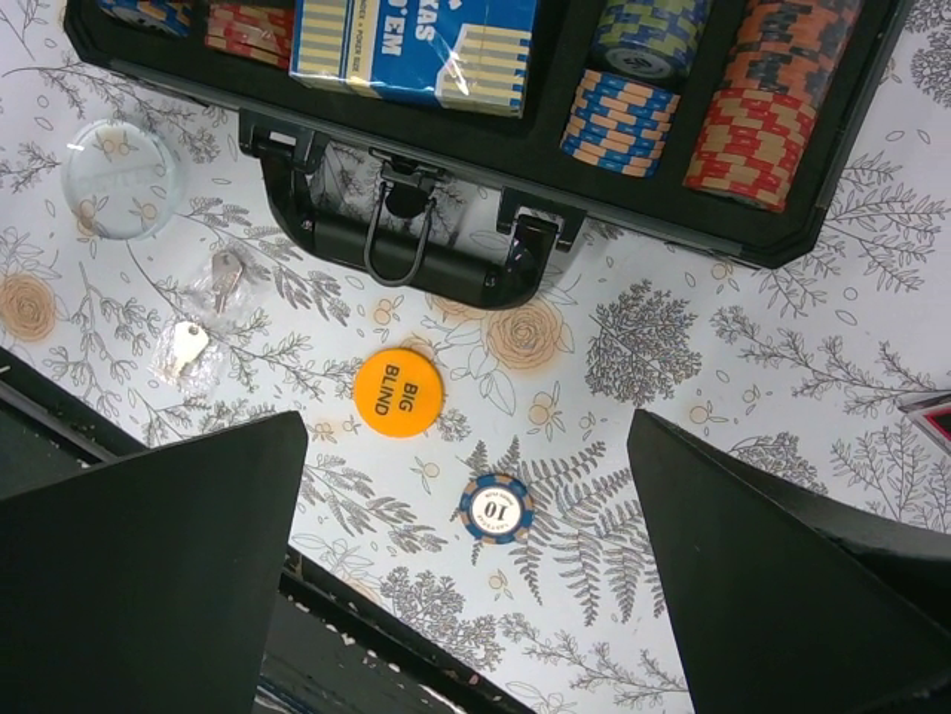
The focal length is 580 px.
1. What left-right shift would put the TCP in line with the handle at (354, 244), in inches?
left: 2.1
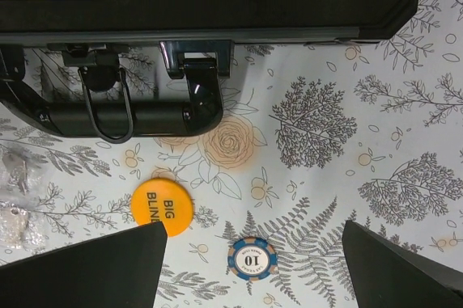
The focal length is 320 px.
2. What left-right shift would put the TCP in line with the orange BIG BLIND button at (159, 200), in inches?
left: 2.8
